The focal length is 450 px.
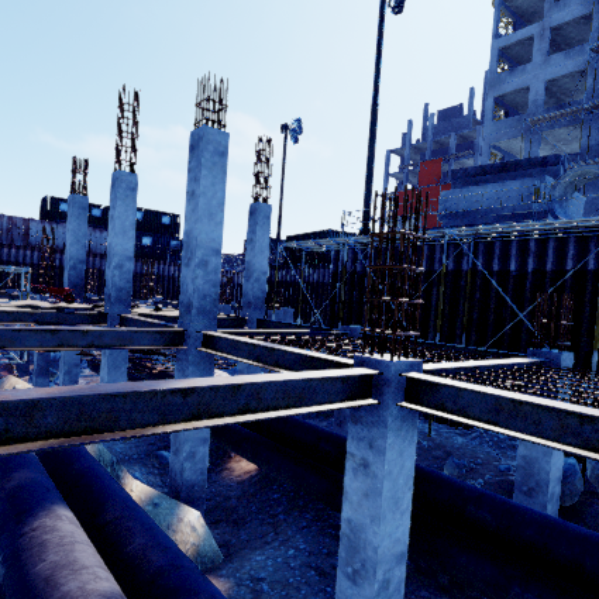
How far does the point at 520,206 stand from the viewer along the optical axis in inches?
673

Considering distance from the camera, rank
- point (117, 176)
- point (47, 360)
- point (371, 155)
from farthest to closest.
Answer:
point (47, 360), point (371, 155), point (117, 176)

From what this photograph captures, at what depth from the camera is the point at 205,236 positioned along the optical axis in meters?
9.19

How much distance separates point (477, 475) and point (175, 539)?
7.33 metres

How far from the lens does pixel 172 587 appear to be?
440 centimetres

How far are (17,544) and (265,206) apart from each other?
43.8 feet

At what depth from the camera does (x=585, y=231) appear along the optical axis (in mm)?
12629

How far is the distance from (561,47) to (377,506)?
47226 millimetres

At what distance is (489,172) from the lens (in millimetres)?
18835

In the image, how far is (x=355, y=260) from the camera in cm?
1862

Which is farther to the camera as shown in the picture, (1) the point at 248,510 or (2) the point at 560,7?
(2) the point at 560,7

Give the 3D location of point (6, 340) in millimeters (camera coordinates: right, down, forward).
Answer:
(-4852, 677, 7144)

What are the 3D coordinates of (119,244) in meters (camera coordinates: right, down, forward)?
(-5.29, -1.59, 12.91)

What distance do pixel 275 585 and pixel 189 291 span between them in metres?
5.60

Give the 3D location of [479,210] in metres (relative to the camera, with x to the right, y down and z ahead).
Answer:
(7.04, -3.47, 18.38)

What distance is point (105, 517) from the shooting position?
18.6 feet

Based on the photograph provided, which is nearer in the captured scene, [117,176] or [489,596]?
[489,596]

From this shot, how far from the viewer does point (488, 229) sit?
13.3 meters

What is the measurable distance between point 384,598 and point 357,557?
0.55 meters

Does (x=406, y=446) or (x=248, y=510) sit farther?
(x=248, y=510)

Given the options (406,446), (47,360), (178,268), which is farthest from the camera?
(178,268)

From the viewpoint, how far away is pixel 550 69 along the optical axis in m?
36.7

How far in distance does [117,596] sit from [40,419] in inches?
77.4
